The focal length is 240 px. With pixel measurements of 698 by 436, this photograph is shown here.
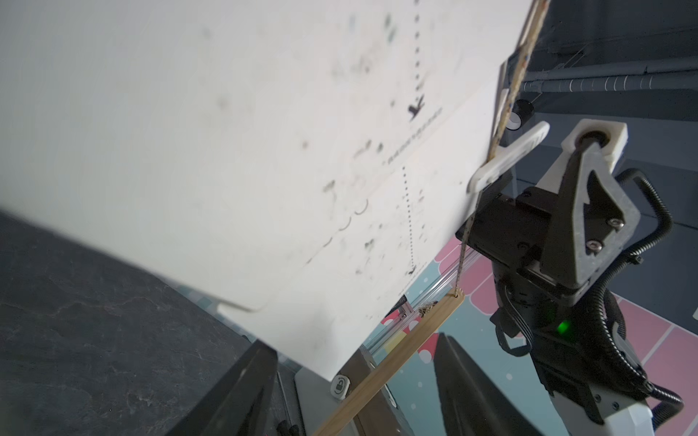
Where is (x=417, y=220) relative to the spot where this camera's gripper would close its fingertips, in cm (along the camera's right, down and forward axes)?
(3.5, -4.6, 3.5)

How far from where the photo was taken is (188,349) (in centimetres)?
46.0

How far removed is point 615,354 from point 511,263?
0.13m

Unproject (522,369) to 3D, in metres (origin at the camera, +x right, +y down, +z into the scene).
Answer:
(0.513, 0.447, 0.735)

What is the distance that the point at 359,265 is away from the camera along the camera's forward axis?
113 millimetres

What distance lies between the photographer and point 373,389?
0.42 metres

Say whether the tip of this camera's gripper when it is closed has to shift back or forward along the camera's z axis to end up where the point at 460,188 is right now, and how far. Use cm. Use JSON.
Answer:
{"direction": "forward", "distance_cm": 5.6}

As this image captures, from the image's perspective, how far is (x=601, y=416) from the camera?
7.89 inches

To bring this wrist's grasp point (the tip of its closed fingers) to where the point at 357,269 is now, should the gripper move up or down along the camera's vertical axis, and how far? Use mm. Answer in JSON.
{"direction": "up", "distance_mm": 25}

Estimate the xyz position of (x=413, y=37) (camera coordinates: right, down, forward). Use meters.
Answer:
(0.015, -0.041, 0.061)

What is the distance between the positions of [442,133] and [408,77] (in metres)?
0.04

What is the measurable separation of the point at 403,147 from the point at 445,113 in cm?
2.4

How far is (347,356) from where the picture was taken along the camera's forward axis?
16.3 cm

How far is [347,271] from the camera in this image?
108 millimetres

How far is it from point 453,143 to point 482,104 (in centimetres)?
2.1

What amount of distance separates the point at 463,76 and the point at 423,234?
3.36 inches

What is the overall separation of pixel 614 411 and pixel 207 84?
333mm

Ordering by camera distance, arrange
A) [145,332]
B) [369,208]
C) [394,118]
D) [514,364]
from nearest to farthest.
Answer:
[394,118], [369,208], [145,332], [514,364]

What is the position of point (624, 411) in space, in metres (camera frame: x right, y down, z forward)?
(0.221, 0.152, 0.197)

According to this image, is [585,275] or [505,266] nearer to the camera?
[585,275]

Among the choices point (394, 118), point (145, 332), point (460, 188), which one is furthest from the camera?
point (145, 332)

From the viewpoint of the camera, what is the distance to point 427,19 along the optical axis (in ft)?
0.20

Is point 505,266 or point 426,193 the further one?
point 505,266

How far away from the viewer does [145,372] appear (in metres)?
0.36

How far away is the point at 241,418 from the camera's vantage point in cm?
7.2

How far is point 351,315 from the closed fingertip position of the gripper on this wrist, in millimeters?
41

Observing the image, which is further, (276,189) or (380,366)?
(380,366)
